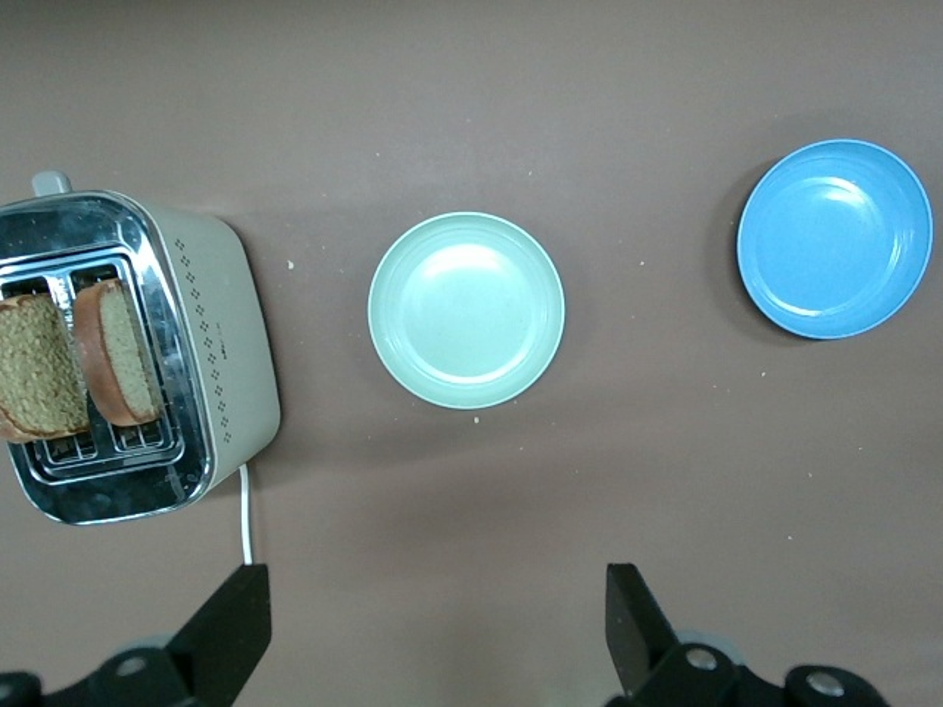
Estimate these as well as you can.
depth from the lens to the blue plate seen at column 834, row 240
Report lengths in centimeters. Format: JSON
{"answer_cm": 59.0}
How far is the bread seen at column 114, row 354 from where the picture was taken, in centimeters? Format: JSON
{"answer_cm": 39.1}
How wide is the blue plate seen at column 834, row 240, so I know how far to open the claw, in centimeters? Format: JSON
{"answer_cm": 20.5}
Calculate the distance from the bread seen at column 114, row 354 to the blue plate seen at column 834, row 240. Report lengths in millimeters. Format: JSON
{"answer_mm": 665}
